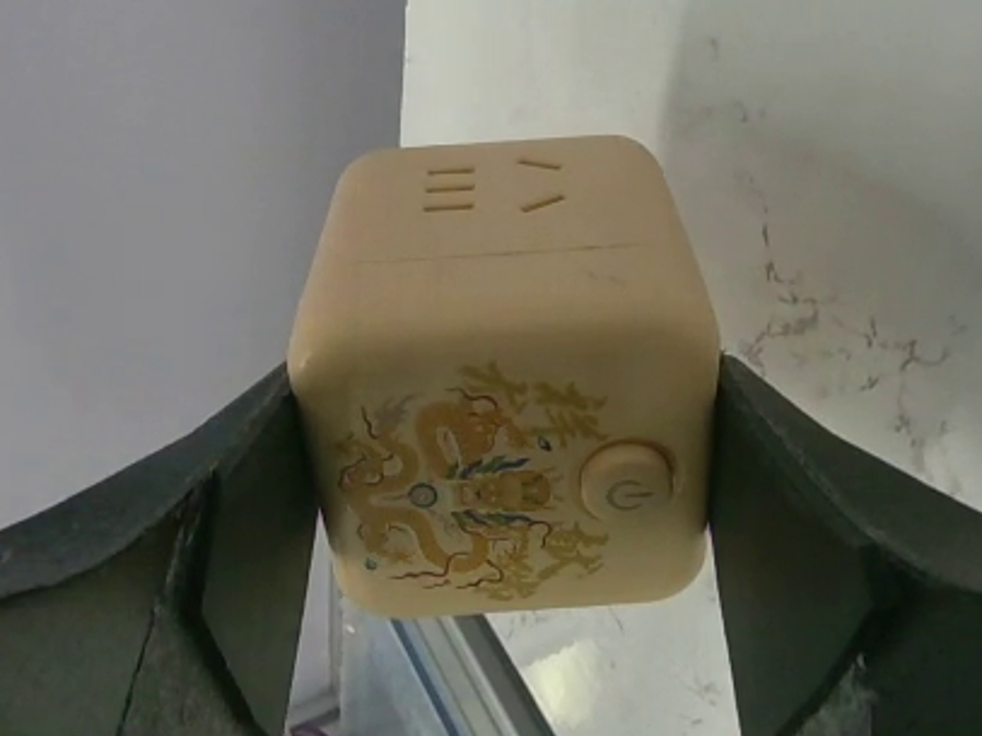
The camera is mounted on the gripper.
What's the grasp width for the beige cube?
[a] 1.0 inches [b] 4.4 inches [c] 2.1 inches [d] 0.5 inches
[c] 2.1 inches
depth from camera for the beige cube
[a] 8.9 inches [b] 4.6 inches
[b] 4.6 inches
